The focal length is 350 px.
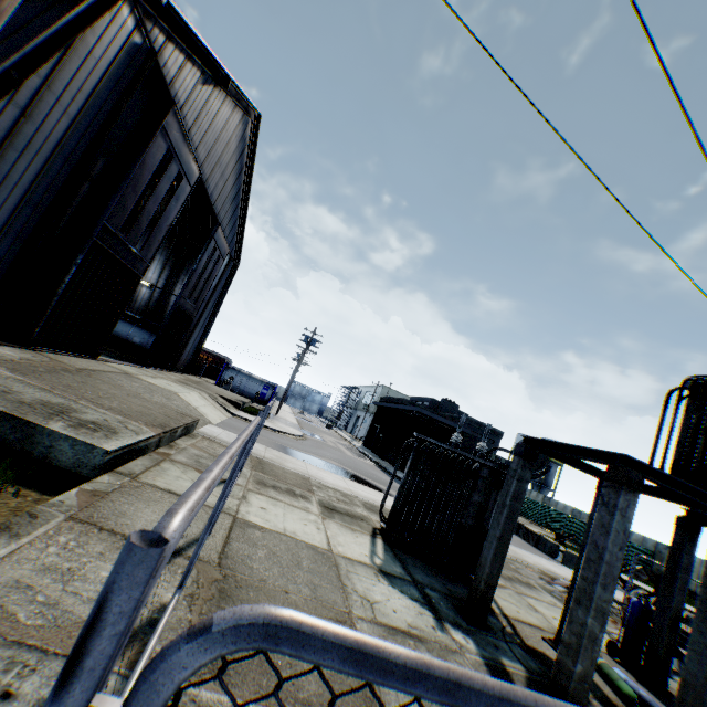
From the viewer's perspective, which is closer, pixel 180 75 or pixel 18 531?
pixel 18 531

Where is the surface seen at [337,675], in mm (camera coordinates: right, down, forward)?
(-173, 3473, 3812)

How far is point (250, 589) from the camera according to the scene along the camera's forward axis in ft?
15.4

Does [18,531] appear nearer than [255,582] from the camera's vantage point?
Yes

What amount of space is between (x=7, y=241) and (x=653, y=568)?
4934cm

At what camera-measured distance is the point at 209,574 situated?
15.1 feet

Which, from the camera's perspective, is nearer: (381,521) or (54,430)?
(54,430)

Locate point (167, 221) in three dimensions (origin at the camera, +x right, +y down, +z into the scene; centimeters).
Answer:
(-898, -637, 1706)

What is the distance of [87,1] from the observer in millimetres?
8562

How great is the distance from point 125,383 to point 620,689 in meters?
15.6

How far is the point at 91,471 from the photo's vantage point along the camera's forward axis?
5.89 metres

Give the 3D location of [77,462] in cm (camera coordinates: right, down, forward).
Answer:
(-457, 180, 586)

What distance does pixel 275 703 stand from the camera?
3.16m

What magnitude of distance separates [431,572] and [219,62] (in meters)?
20.3

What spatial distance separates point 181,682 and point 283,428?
27.1 m

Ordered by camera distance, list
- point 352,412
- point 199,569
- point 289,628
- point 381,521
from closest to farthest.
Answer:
point 289,628, point 199,569, point 381,521, point 352,412

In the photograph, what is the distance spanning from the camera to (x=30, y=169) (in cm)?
945

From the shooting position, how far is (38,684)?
2.50 m

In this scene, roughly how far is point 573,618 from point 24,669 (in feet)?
20.0

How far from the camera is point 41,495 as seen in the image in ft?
16.8

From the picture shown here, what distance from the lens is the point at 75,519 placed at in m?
4.57

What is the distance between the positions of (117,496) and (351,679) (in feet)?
14.3

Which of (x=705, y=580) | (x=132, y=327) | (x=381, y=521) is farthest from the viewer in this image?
(x=132, y=327)
